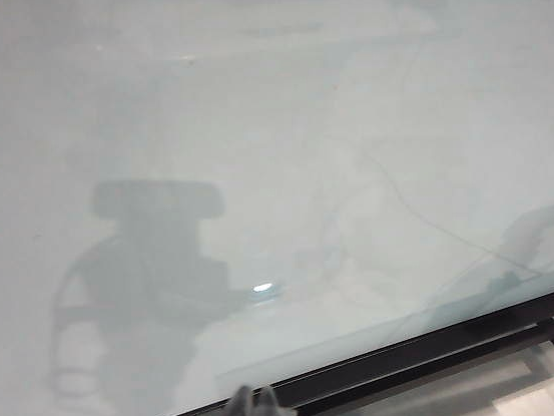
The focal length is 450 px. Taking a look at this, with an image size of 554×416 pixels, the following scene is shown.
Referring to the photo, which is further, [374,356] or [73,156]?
[374,356]

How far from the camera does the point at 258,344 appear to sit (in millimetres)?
497

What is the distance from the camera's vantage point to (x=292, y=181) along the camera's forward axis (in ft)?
1.166

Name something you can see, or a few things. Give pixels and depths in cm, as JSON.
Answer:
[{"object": "black frame rail", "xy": [422, 346], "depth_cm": 64.8}]

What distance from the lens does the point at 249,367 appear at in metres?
0.525

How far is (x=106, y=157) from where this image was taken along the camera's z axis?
29.2 cm

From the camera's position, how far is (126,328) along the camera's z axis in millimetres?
403

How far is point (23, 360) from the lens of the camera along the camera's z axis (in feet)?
1.264

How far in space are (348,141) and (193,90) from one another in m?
0.126

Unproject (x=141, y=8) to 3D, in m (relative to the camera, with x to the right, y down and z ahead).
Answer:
(-0.069, -0.103, 0.243)

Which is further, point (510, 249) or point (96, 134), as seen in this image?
point (510, 249)

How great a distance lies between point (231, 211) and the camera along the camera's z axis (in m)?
0.354

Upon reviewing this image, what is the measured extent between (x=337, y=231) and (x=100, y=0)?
0.854 feet

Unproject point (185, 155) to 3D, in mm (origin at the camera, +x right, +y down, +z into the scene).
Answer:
(-61, -35, 309)

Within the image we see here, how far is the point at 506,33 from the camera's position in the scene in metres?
0.330

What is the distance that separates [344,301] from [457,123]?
22.9cm

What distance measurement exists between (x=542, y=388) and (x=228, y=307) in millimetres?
1079
